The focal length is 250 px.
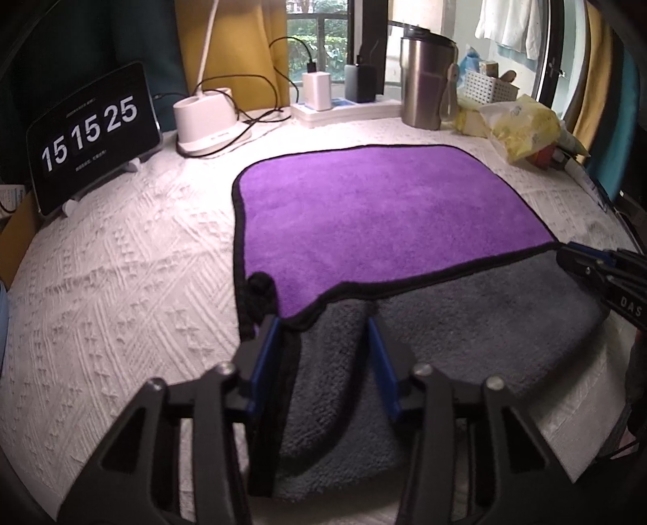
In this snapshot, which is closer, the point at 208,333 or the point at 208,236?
the point at 208,333

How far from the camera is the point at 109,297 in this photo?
0.139 metres

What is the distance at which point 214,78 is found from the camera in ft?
0.897

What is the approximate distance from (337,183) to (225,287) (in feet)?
0.435

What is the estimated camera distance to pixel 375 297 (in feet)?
0.431

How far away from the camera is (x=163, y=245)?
0.172 metres

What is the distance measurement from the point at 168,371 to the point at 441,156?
1.102 feet

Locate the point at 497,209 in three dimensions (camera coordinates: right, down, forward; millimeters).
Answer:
(170, -50, 191)

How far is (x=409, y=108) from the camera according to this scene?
0.317 meters

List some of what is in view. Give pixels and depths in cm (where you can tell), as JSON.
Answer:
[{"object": "clock tablet", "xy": [92, 133]}, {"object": "steel tumbler", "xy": [425, 80], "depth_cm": 26.7}, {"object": "white textured tablecloth", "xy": [121, 283], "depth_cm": 14.8}]

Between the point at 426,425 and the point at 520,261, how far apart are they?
0.537 feet

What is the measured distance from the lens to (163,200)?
212mm

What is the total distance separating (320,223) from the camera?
0.589 ft

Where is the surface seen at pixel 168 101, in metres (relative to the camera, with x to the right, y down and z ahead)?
(-0.256, -0.267, 0.290)

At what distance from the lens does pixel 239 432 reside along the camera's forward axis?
3.71 inches

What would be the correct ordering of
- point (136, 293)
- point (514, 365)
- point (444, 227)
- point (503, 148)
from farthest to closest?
point (503, 148) > point (444, 227) > point (136, 293) > point (514, 365)

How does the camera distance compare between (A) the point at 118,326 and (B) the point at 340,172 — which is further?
(B) the point at 340,172

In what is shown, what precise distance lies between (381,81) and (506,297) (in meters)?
0.538
